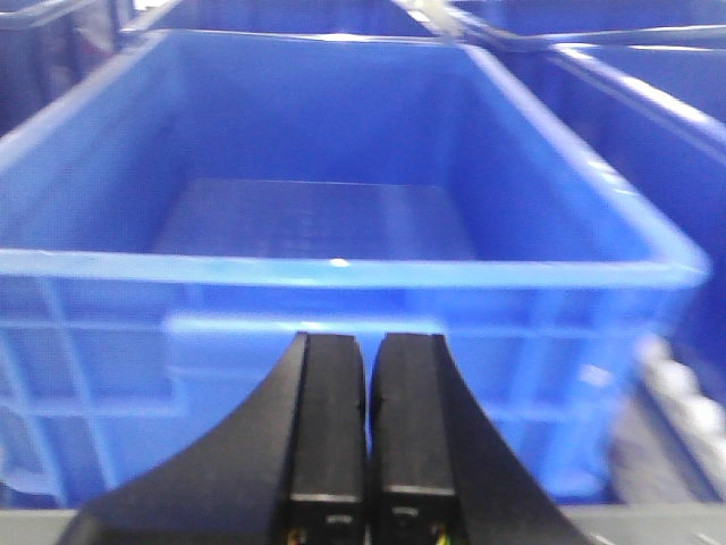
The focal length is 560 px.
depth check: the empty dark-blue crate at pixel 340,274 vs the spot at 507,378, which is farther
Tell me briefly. Probably the spot at 507,378.
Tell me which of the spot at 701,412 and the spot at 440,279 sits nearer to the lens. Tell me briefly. The spot at 440,279, by the look of it.
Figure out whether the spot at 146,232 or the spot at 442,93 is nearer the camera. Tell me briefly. The spot at 146,232, by the look of it.
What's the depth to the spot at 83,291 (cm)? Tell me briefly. Roughly 22.1cm.
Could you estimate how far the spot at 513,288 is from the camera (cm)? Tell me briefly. 22.9cm or so.
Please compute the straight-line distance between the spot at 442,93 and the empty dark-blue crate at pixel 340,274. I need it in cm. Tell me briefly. About 42.0cm.
